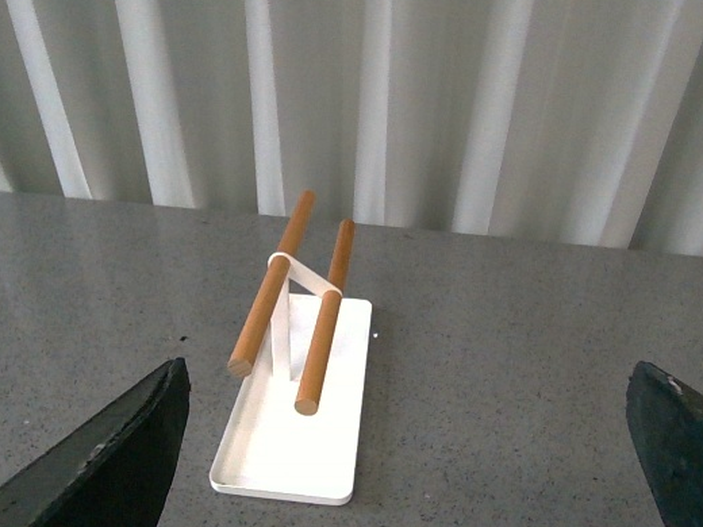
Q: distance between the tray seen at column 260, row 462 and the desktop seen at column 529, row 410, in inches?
About 9.2 inches.

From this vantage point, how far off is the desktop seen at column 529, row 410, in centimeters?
About 46.6 centimeters.

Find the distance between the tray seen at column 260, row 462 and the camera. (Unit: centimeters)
About 40.7 centimeters.

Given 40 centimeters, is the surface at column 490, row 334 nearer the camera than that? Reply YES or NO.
NO.

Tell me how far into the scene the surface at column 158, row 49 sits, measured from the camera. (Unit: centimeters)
About 65.3 centimeters.

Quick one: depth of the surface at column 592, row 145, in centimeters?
About 68.3 centimeters.

